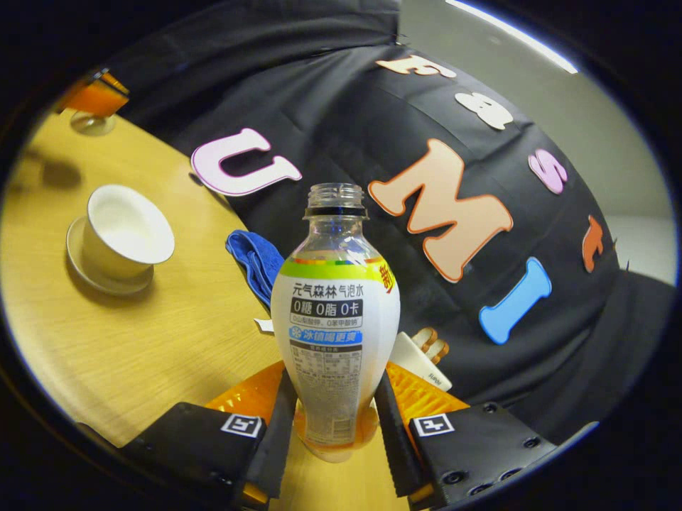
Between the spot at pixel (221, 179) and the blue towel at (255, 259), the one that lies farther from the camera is the spot at pixel (221, 179).
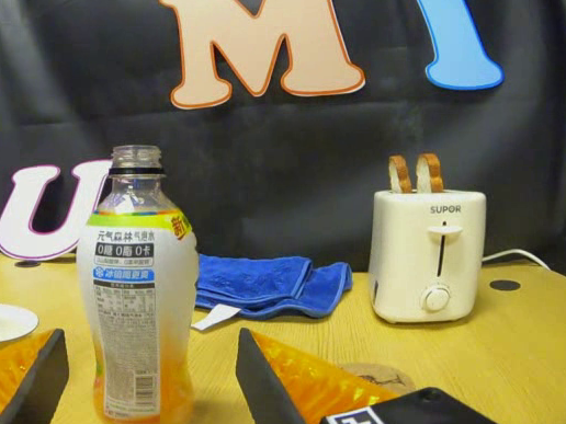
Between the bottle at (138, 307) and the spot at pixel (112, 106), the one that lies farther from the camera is the spot at pixel (112, 106).
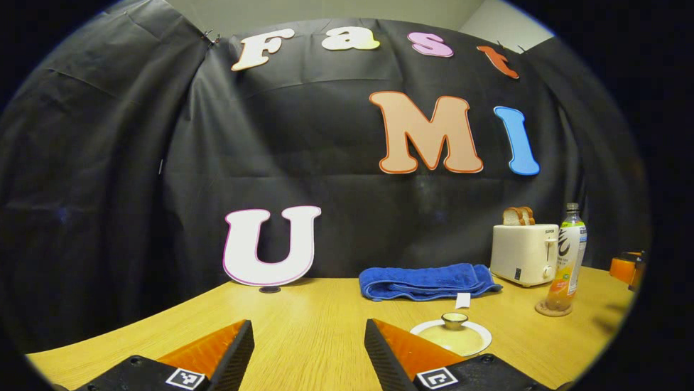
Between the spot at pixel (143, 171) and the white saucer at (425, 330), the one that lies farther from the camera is the spot at pixel (143, 171).
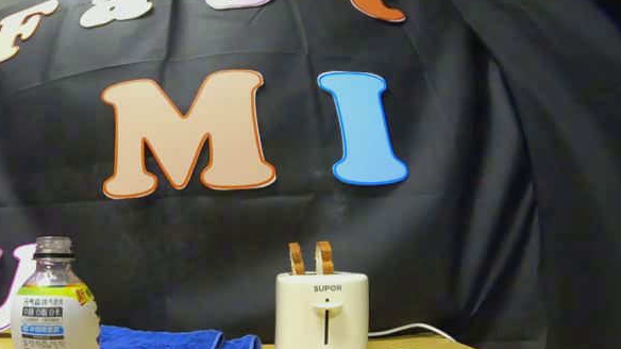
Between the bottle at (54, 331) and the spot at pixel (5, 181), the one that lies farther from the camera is the spot at pixel (5, 181).
